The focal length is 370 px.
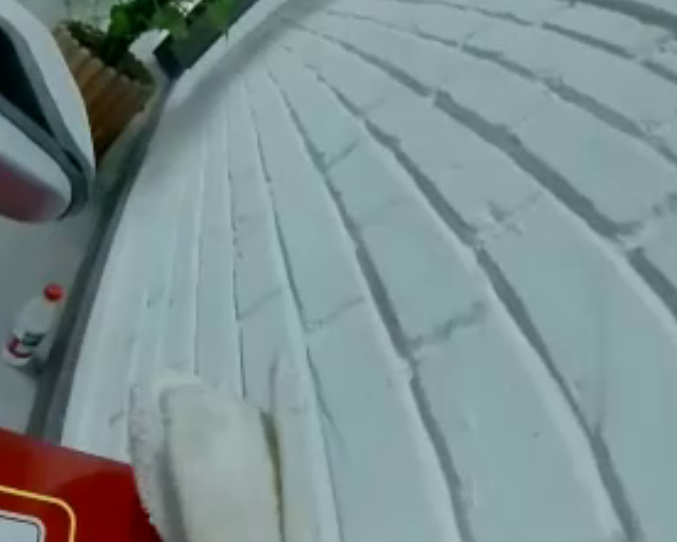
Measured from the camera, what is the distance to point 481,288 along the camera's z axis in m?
0.208

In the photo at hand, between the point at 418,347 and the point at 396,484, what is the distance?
77 millimetres

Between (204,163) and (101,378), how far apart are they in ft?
1.542

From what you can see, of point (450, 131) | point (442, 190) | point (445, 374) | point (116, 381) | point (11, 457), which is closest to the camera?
point (11, 457)

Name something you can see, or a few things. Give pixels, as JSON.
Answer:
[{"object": "cloth", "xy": [212, 494]}]

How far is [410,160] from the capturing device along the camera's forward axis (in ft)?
1.044

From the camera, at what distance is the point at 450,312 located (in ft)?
0.691

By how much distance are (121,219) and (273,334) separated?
2.760 feet

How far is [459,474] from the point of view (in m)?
0.151

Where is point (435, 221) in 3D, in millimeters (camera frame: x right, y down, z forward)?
(65, -34, 260)

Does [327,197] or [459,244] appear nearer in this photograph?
[459,244]

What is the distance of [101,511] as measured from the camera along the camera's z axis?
0.314 ft

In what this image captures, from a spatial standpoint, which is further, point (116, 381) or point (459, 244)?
point (116, 381)

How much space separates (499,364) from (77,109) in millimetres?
211

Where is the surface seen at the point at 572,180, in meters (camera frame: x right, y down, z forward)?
(0.137, -0.059, 0.217)

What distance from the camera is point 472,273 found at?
0.715 ft

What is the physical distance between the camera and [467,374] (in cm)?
18.2

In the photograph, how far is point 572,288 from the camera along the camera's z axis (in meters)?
0.179
